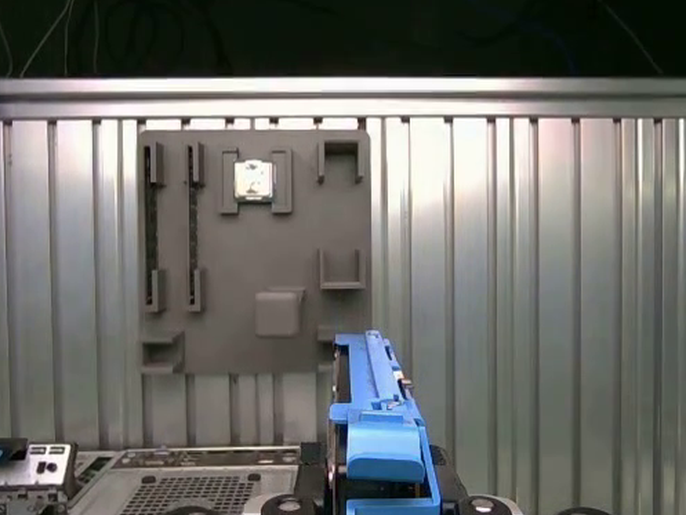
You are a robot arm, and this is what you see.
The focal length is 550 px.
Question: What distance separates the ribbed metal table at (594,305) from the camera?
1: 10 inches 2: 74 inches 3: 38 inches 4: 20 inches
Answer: 4

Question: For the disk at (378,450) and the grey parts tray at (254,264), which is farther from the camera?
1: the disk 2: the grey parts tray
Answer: 2

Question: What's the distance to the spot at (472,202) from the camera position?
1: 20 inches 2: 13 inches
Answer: 1

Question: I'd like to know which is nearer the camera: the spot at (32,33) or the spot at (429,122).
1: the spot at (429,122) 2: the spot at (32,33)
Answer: 1

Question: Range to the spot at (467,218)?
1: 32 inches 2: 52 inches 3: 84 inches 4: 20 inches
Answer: 4

